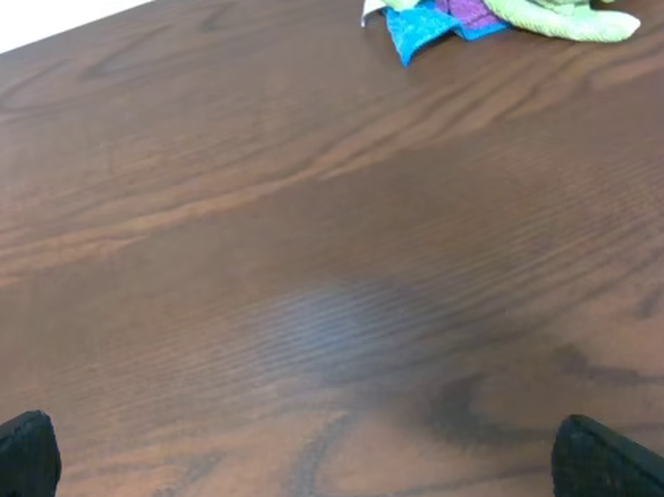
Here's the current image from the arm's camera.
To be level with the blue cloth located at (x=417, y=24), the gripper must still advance 421 millimetres.
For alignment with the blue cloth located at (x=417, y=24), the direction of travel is right.
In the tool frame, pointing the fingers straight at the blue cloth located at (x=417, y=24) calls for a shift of 101 millimetres to the right and 77 millimetres up.
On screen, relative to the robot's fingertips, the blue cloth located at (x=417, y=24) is higher.
